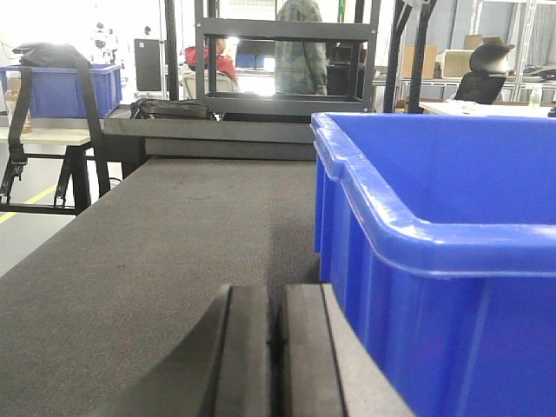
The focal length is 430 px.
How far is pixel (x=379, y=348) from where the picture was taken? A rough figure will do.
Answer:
Maybe 208 mm.
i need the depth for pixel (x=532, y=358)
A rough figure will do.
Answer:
Somewhere near 189 mm.
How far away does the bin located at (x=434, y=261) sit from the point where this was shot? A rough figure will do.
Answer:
161 mm from the camera.
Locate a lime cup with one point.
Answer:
I can't see the lime cup here.
